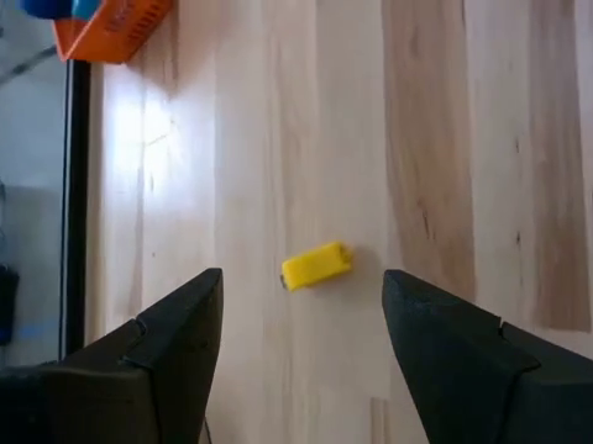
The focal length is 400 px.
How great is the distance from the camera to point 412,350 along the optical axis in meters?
0.091

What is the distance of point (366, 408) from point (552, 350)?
0.603 feet

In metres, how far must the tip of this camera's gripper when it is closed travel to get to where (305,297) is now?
0.148

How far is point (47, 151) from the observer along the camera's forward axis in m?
2.195

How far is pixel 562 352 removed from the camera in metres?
0.066

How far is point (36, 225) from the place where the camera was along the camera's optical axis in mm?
2210

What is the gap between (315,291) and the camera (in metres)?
0.251

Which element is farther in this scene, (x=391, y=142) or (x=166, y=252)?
(x=166, y=252)

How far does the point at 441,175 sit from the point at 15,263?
280.0 centimetres

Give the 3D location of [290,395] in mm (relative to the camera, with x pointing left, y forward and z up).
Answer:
(4, 256, -112)

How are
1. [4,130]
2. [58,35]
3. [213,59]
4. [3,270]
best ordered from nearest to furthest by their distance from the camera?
[213,59] < [58,35] < [3,270] < [4,130]

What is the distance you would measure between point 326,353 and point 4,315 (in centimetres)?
271.2

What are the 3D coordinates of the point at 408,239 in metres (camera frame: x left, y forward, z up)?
(-0.060, 0.222, -0.010)

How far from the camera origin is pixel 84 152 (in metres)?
0.404

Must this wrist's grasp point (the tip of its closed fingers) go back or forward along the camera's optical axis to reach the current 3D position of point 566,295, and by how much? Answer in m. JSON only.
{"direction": "forward", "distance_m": 0.073}

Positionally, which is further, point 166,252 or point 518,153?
point 166,252

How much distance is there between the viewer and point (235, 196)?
292mm

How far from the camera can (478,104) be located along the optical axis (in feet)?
0.679

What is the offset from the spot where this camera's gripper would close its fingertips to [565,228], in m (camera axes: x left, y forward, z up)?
(-0.117, 0.075, 0.017)

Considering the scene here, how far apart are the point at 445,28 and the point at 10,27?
333.1 cm

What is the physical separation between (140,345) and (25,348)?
2.748 m

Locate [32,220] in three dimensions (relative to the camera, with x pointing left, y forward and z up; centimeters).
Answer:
(156.2, 224.3, 1.1)

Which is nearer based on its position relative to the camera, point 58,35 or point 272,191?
point 272,191

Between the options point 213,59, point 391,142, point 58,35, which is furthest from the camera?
point 58,35

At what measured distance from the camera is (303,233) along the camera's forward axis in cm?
25.8

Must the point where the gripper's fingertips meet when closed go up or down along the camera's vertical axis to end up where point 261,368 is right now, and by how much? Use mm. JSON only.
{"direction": "down", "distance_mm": 80}

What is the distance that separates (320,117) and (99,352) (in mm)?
218
